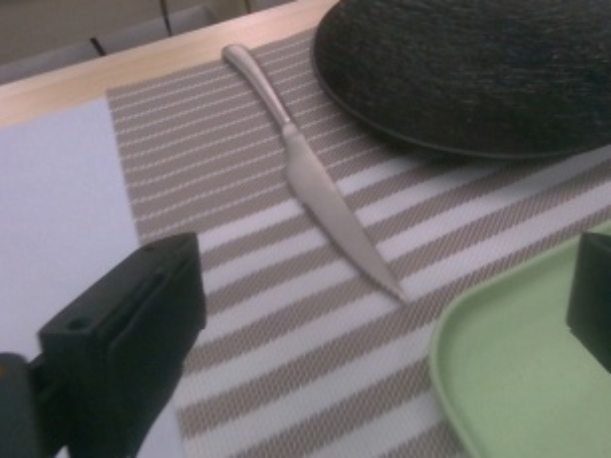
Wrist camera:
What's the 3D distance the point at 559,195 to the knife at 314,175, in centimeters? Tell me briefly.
They're about 12.3 cm apart.

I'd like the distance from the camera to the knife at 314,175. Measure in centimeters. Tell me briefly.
The knife at 314,175 sits about 22.8 cm away.

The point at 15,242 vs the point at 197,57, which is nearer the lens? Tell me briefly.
The point at 15,242, I think.

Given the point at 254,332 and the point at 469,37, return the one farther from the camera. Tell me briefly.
The point at 469,37 is further away.

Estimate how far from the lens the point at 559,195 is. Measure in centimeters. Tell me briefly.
Roughly 20.4 cm.

